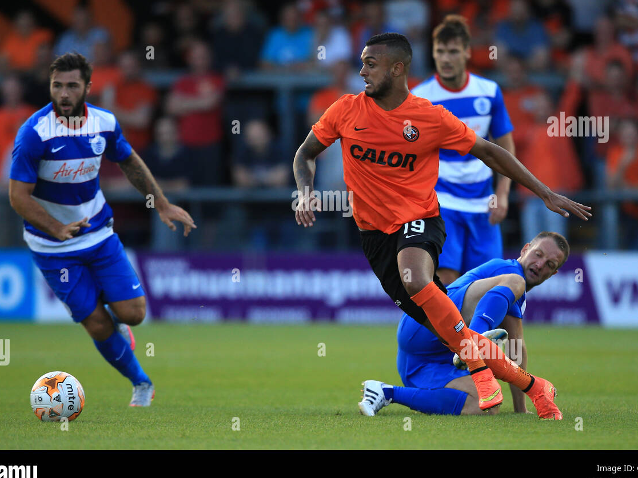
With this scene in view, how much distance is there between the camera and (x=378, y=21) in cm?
1613

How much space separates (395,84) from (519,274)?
1533 millimetres

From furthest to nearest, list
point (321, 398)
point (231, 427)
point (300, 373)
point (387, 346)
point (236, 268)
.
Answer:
point (236, 268) > point (387, 346) > point (300, 373) > point (321, 398) > point (231, 427)

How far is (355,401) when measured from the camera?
790 centimetres

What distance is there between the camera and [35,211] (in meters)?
7.33

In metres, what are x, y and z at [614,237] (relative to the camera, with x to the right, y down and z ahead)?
(4.39, -0.02, 14.98)

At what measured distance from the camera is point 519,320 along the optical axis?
705 cm

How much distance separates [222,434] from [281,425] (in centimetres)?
52

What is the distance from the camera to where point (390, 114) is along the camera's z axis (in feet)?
21.5

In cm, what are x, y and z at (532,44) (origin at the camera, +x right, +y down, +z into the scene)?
(351, -320, 1653)

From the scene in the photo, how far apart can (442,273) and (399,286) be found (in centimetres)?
194

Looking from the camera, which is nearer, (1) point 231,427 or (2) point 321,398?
(1) point 231,427

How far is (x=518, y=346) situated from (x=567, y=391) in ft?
5.53

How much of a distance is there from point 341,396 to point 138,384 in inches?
64.5

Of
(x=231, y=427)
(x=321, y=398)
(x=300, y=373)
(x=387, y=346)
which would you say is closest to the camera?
(x=231, y=427)

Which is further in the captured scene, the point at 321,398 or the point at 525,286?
the point at 321,398

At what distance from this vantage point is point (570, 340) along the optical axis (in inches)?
517

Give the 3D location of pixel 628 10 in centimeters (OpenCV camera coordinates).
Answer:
(508, -375, 1648)

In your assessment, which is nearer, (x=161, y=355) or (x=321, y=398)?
(x=321, y=398)

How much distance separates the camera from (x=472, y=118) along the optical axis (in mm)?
8454

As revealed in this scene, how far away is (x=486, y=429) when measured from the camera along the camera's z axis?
6.07 m

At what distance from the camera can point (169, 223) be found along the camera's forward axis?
7702mm

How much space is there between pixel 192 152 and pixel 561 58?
6346 mm
